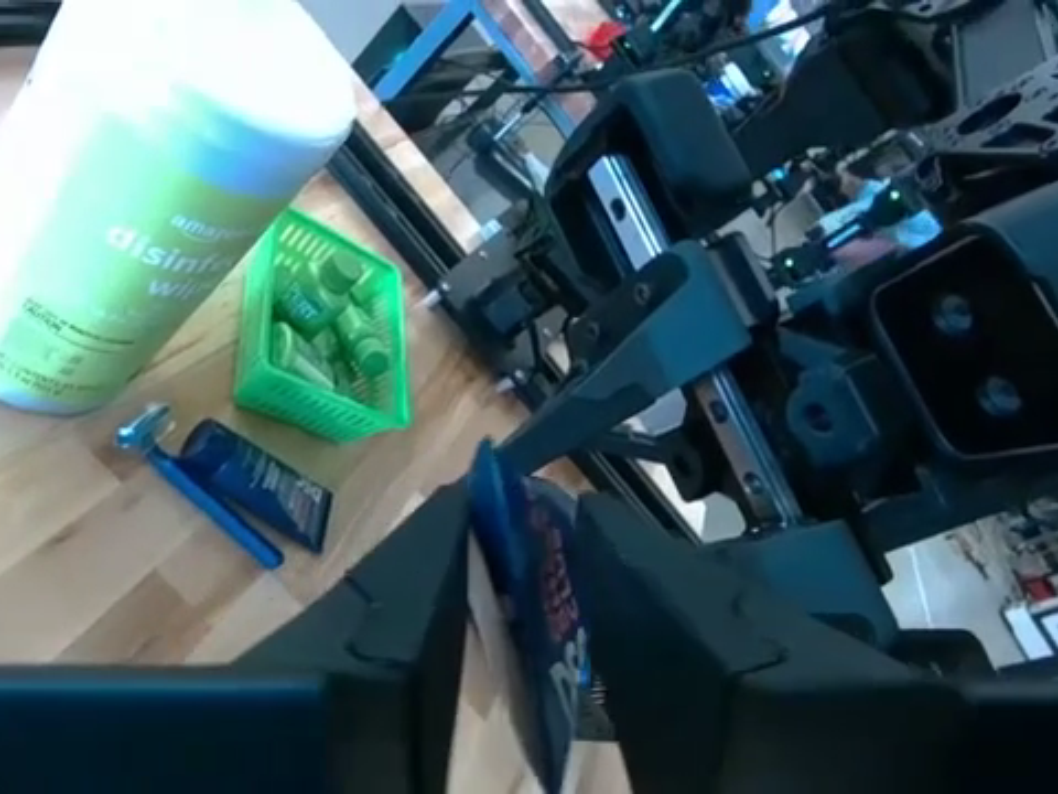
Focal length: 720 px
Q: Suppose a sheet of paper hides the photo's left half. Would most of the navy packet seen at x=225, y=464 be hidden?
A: Yes.
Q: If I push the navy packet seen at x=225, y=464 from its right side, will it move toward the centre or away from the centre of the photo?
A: Away from the centre.
